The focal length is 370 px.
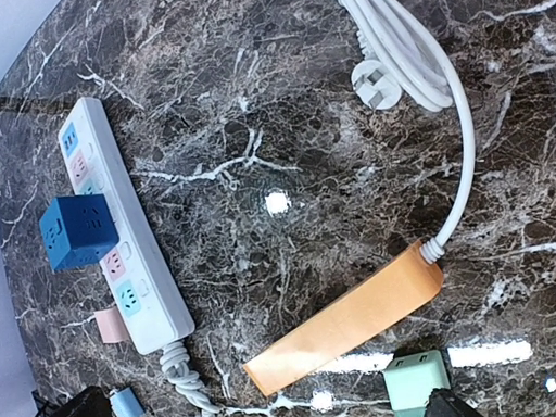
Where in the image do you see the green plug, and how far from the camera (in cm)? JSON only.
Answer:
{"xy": [416, 384], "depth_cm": 22.0}

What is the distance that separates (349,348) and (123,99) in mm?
352

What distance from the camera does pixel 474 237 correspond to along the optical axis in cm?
22.2

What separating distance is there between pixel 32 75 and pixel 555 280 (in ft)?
2.47

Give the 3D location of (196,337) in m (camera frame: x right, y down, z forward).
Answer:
(-0.083, 0.131, 0.357)

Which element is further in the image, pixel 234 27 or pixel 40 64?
pixel 40 64

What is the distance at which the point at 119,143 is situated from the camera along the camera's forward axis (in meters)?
0.40

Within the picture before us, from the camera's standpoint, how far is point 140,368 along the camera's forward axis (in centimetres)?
41.5

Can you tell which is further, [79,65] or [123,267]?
[79,65]

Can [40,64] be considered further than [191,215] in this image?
Yes

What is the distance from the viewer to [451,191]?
22.8cm

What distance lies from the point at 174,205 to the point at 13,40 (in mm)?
563

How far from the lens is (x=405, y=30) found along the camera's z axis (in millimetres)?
199

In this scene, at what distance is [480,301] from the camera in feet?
0.72

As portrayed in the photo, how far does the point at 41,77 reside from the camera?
506mm

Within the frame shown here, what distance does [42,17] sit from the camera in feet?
1.71

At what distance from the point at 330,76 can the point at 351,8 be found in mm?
58

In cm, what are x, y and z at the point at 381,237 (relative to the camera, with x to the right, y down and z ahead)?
(7.3, 2.0, 25.5)
